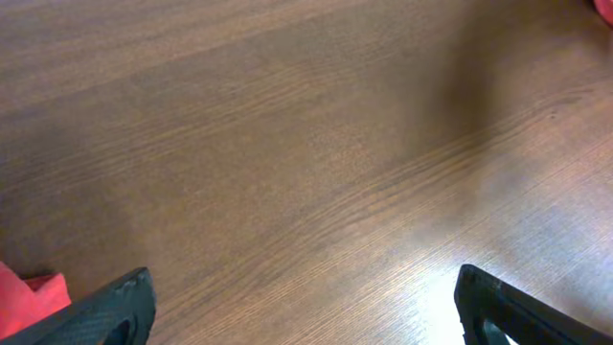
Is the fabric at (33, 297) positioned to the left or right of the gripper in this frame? Left
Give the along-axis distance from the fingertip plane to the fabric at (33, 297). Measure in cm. 9.3 cm
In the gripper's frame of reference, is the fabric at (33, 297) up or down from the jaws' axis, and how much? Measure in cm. 11.1 cm down
